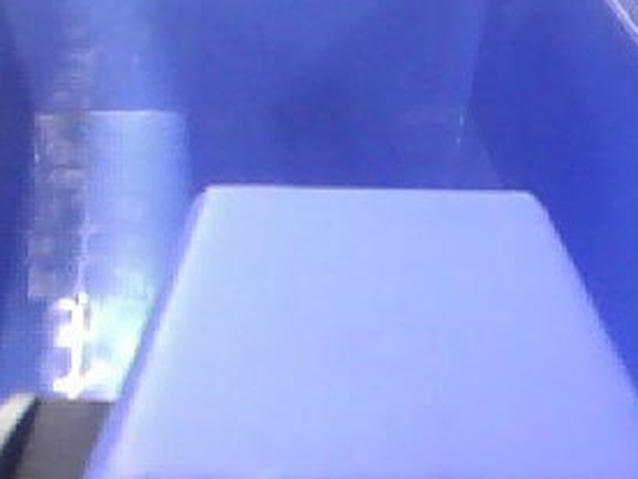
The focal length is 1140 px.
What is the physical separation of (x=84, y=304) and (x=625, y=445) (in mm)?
499

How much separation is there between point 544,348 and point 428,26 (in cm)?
62.2

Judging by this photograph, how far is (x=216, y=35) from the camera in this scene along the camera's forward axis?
2.251ft

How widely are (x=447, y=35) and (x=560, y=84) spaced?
0.485 ft

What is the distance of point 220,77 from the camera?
27.60 inches

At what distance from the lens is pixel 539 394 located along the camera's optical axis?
0.276 ft

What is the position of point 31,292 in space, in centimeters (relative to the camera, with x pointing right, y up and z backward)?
(-14.2, -2.6, -56.5)

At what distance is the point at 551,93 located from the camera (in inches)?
22.74

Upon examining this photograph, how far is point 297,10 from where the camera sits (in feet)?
2.246

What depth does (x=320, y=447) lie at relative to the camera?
0.078 meters

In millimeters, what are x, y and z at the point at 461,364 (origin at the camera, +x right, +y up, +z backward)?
(11, -10, -88)

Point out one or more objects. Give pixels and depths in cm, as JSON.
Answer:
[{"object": "empty blue bin", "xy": [301, 42], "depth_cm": 69.6}]

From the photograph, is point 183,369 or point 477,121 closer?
point 183,369

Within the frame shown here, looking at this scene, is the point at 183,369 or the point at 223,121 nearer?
the point at 183,369

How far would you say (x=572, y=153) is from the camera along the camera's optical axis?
1.805 feet

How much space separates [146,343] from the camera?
0.302 ft

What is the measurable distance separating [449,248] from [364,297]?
1.2cm

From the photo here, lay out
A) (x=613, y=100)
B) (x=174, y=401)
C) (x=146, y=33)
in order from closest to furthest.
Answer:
(x=174, y=401)
(x=613, y=100)
(x=146, y=33)
